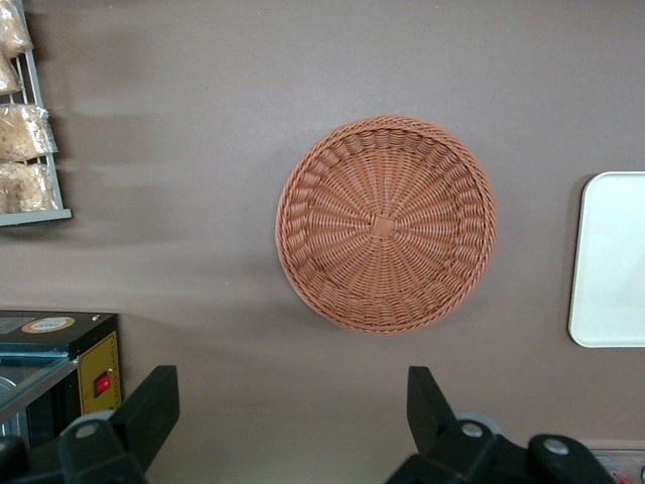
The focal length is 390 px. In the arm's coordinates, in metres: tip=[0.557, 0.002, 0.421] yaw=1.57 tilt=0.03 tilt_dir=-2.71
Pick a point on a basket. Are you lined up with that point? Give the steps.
Basket: pixel (386, 225)
Where the gripper would land: (319, 245)
Gap right in the image: about 0.097 m
Gap up in the image: about 0.028 m
Image right, in the arm's axes = (cos(yaw), sin(yaw)) = (cos(1.57), sin(1.57)) = (0.001, 1.000)
Image up, in the arm's axes = (-sin(yaw), cos(yaw)) = (-1.000, 0.001)
Move = gap right * image right + gap up * image up = 0.097 * (0.001, 1.000) + 0.028 * (-1.000, 0.001) = (-0.028, 0.097) m
Goal = tip + move = (0.557, 0.002) + (-0.028, 0.097) = (0.529, 0.099) m
Distance to move = sqrt((-0.028)^2 + 0.097^2) = 0.101 m
Lined up (within 0.02 m)? 0.101 >= 0.02, so no
